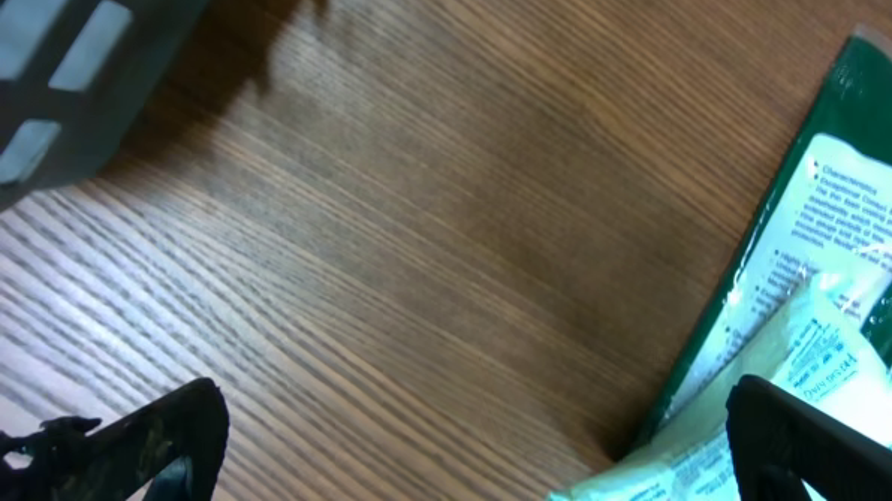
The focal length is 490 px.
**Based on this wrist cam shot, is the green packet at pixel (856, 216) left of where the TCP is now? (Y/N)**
N

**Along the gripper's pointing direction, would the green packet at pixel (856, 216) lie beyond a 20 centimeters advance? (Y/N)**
N

